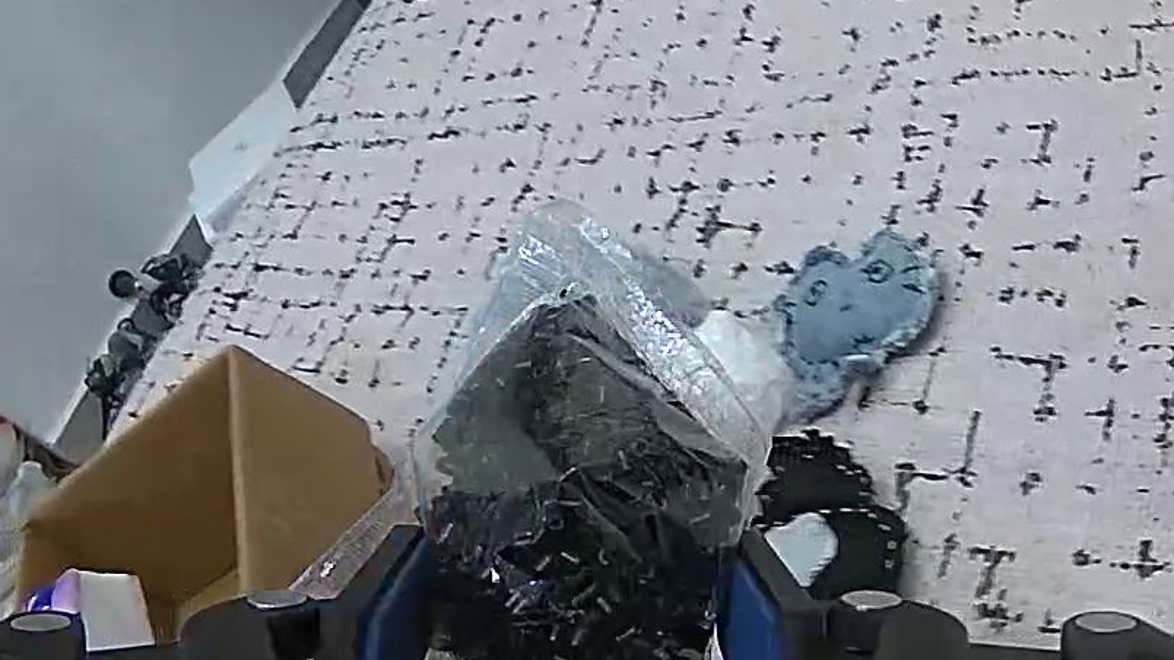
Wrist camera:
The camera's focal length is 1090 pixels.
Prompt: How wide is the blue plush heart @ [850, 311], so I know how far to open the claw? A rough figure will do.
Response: approximately 2 inches

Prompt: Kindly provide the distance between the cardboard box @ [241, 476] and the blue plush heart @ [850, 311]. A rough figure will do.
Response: approximately 8 inches

